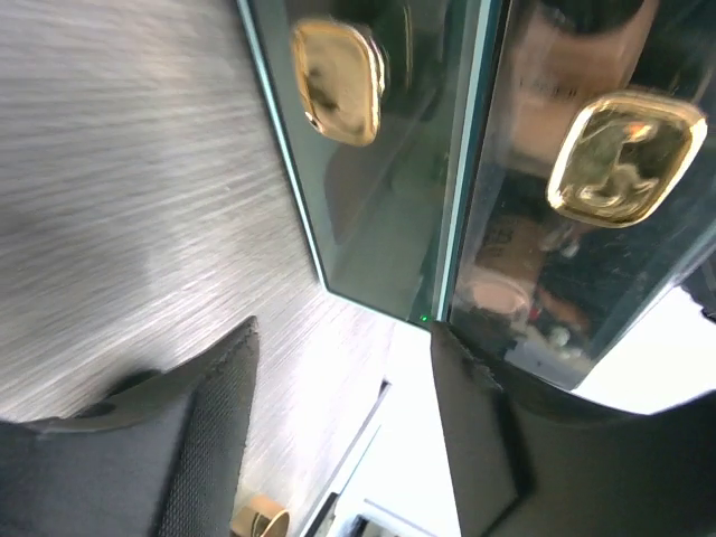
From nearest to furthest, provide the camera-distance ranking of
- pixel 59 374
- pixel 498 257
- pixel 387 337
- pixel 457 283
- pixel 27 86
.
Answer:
pixel 27 86, pixel 59 374, pixel 498 257, pixel 457 283, pixel 387 337

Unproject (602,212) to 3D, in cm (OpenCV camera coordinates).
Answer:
(6.6, -1.6, 11.8)

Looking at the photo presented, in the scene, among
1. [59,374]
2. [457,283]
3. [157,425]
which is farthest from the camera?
[457,283]

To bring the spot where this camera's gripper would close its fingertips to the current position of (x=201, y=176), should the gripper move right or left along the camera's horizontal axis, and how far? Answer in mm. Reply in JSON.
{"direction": "left", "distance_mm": 52}

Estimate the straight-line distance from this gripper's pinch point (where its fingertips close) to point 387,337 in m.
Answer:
0.412

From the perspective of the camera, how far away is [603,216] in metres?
0.118

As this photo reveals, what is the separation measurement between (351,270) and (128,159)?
0.469 ft

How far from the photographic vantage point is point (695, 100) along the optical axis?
0.106 metres

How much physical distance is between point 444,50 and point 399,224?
84 mm

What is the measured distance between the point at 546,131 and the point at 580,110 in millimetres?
29

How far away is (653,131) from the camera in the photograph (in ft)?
0.320

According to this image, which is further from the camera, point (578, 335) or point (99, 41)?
point (578, 335)

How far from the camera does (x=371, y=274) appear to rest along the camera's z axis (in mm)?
243

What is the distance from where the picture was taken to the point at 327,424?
0.426m

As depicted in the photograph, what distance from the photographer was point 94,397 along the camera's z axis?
14.2 cm

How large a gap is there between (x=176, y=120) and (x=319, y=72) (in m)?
0.047

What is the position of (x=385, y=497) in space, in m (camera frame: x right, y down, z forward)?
(0.050, 0.428, 0.825)

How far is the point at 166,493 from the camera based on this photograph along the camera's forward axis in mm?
72

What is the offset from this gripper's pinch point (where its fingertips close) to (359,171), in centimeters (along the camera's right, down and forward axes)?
(0.4, -5.9, 3.0)

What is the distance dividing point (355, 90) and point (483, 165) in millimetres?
50

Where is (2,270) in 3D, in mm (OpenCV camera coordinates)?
(-85, 0, 103)

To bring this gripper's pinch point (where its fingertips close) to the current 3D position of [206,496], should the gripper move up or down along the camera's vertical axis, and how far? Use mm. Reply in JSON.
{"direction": "down", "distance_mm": 30}

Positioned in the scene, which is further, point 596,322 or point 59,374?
point 596,322

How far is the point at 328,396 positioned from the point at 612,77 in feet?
1.123

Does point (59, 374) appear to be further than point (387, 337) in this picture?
No

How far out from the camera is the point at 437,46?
122mm

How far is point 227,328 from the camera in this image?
0.203 m
